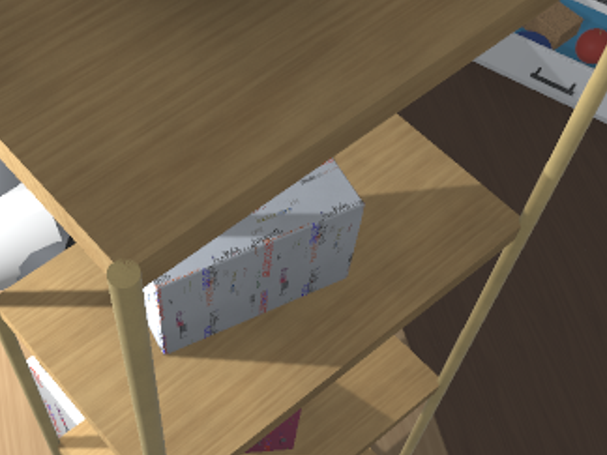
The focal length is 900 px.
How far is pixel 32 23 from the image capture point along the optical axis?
33.0 centimetres

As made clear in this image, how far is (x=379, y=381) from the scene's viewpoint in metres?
0.78

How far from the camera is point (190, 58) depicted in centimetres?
32.5

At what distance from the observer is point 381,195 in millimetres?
594

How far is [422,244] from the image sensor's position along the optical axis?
57.4cm

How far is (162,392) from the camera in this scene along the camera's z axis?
50.1cm

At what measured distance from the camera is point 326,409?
756 millimetres

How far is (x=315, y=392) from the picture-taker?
51.8cm
